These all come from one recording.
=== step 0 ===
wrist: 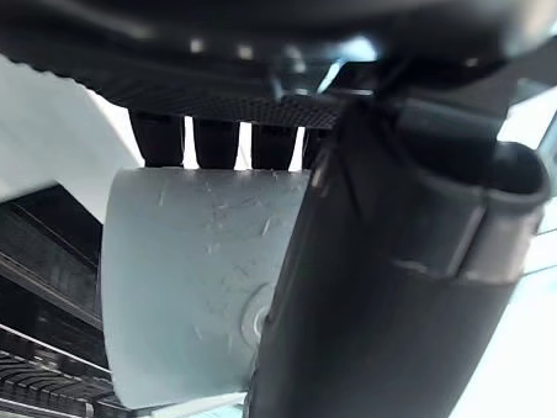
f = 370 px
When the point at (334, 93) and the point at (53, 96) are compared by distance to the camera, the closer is the point at (334, 93).
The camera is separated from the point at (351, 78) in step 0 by two inches.
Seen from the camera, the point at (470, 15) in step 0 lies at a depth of two inches.
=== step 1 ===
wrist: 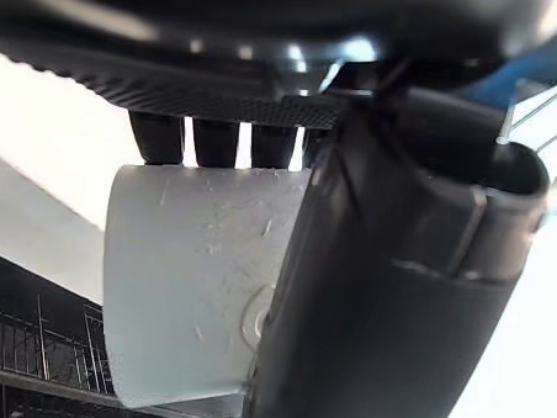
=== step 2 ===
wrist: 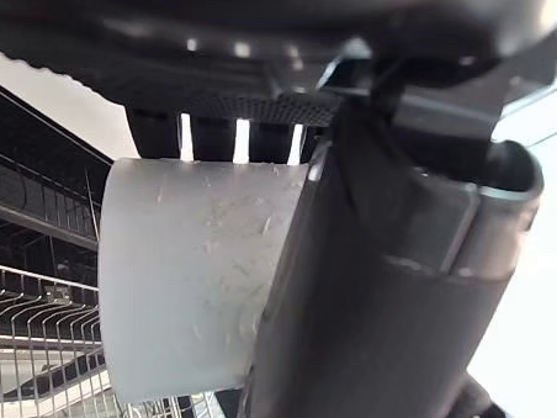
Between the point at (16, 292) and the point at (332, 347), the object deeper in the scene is the point at (16, 292).
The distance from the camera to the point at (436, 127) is two inches.
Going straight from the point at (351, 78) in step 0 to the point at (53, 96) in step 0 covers five inches.
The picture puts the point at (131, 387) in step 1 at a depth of four inches.
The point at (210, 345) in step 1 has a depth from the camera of four inches.
